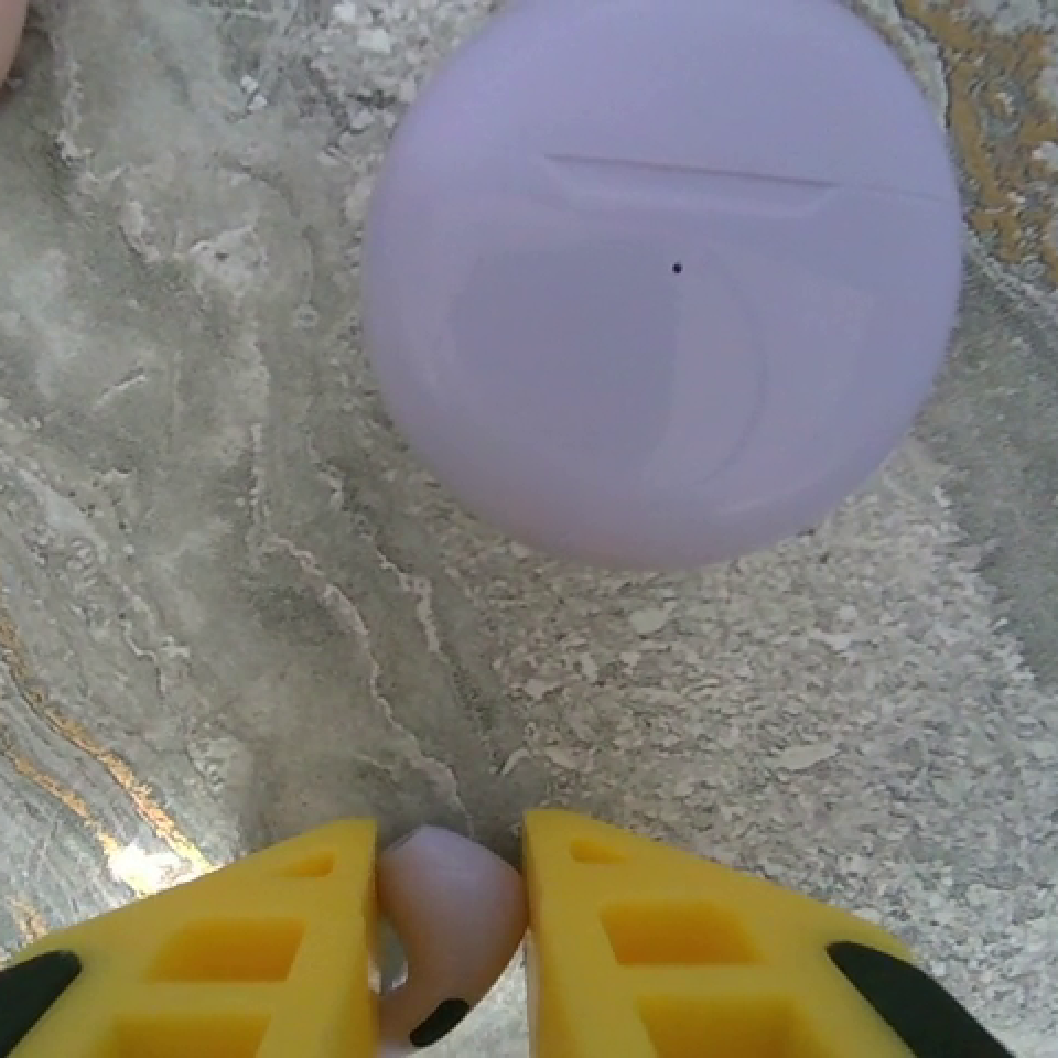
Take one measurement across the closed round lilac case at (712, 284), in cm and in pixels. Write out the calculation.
True size ~ 4.7 cm
Edge pixels: (362, 284), (959, 284)
Apparent size = 959 - 362 = 597 px
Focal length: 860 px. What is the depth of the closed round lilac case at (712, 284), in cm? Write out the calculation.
Depth = focal length * true size / apparent size = 860 * 4.7 / 597 = 6.8 cm
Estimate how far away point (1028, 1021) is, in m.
0.096
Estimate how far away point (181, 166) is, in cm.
8.4
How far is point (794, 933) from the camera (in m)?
0.065
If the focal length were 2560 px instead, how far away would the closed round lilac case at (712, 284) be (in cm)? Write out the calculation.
Depth = focal length * true size / apparent size = 2560 * 4.7 / 597 = 20.2 cm
